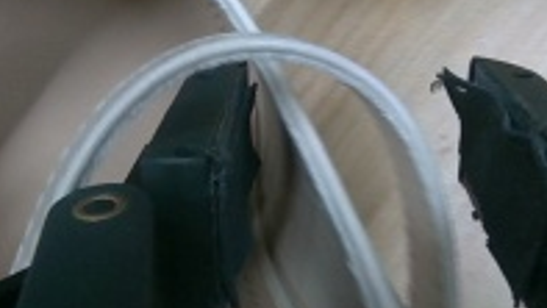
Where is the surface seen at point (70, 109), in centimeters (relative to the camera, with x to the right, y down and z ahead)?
(-4.3, -1.0, 13.3)

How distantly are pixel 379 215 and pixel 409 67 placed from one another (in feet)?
0.110

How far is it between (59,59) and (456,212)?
0.092 meters

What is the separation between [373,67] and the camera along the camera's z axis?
133 millimetres

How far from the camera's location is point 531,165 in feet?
0.264

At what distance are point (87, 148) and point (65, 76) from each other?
1.8 cm

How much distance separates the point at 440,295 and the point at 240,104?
2.60 inches

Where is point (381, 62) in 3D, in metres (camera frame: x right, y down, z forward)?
(0.024, -0.021, 0.133)

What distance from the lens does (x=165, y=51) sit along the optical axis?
0.435 feet

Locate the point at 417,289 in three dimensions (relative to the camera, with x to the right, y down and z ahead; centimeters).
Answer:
(3.1, 2.9, 13.0)

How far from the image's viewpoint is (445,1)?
0.436 feet

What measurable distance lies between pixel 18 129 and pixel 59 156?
1.1cm

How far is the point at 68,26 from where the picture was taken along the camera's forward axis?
133 millimetres

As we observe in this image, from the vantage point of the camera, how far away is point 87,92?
13.3 cm

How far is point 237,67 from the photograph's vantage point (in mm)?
104

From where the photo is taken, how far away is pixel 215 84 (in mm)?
99

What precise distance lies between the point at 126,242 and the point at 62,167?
0.222 feet

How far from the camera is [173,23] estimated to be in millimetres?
133
